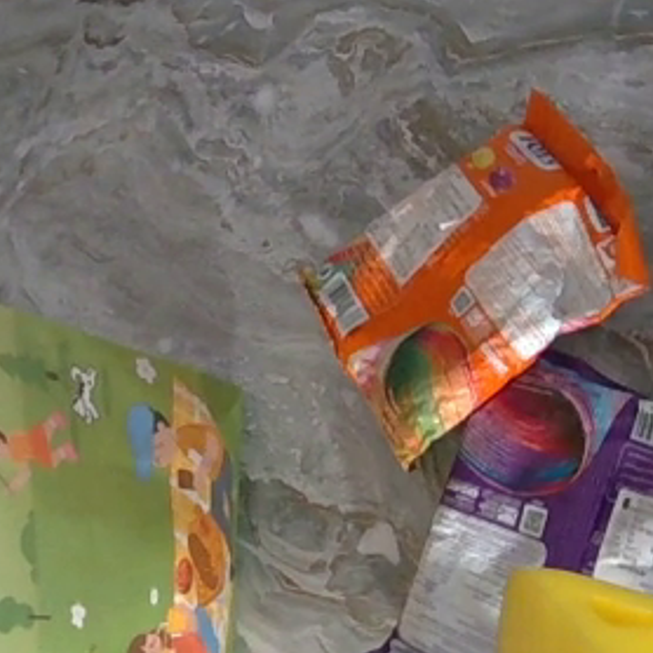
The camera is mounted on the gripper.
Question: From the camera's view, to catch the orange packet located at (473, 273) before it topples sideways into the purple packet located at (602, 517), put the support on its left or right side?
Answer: right

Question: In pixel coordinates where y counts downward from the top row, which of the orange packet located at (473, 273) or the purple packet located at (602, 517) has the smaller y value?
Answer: the orange packet

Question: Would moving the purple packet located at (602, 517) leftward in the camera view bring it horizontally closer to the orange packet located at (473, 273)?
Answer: yes

